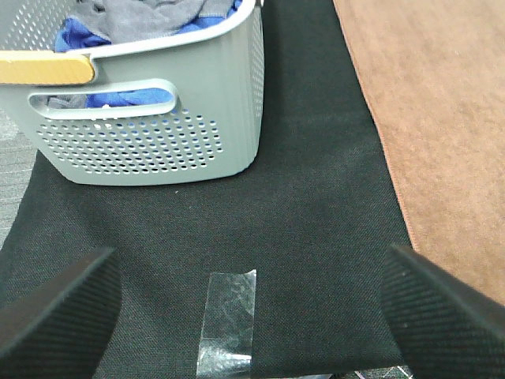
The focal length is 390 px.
The basket at (157, 134) sits 26.1cm from the gripper's fingertips.
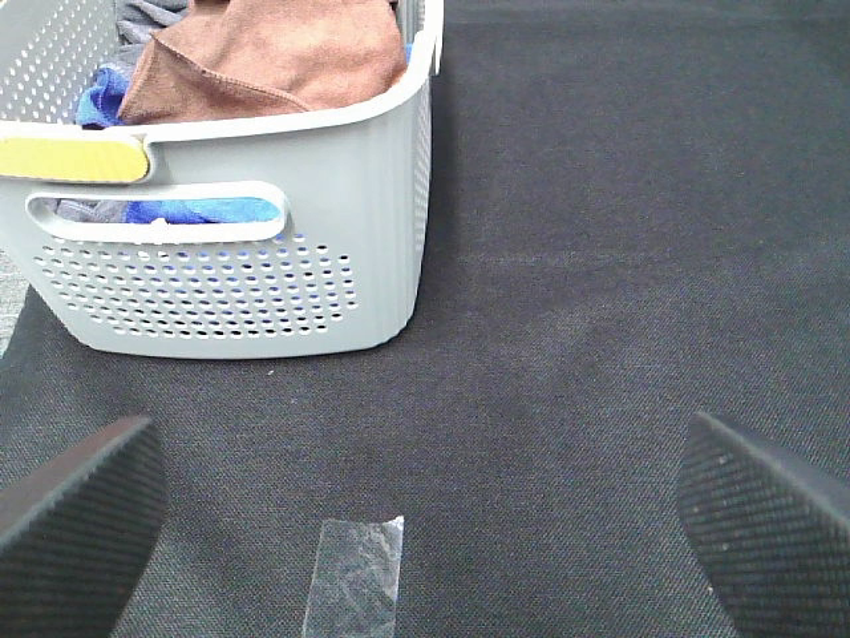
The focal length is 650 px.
The towel at (267, 60) sits 43.9cm from the gripper's fingertips.
